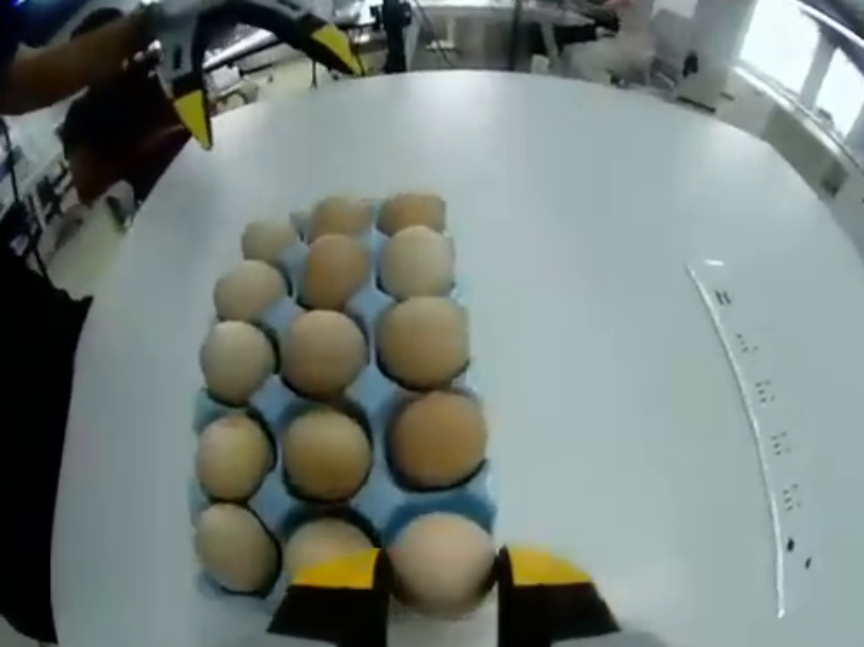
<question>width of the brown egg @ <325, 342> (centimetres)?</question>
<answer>3.9</answer>
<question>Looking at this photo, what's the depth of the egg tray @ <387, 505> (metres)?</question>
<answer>0.138</answer>
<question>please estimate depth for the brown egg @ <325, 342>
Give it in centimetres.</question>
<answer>14.7</answer>
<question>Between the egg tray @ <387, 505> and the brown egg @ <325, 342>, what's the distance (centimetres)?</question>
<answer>7.2</answer>
